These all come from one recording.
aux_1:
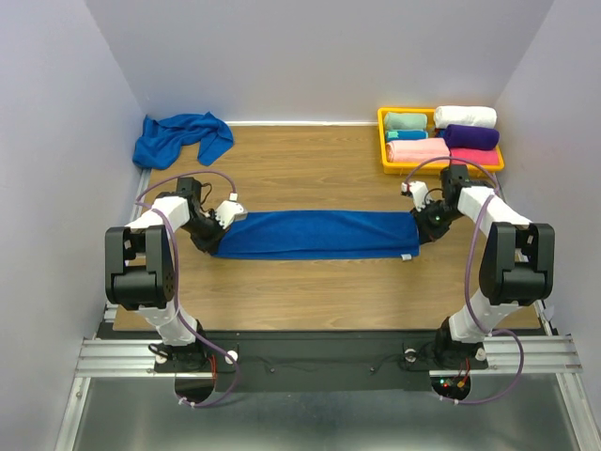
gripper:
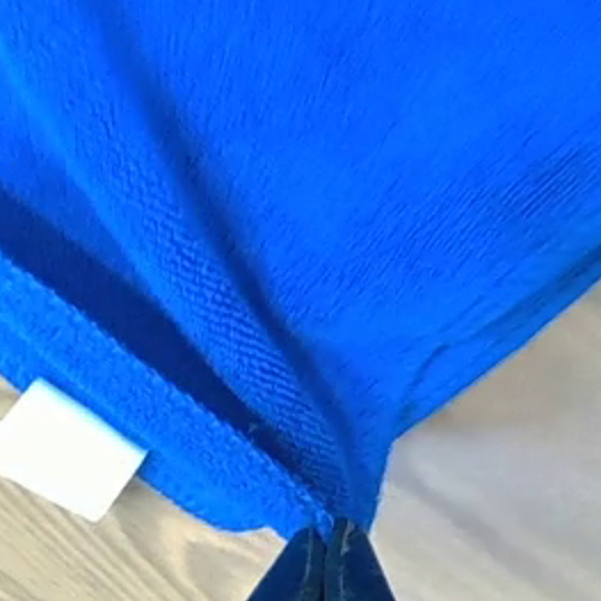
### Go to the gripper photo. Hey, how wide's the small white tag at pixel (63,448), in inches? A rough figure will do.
approx. 1 in

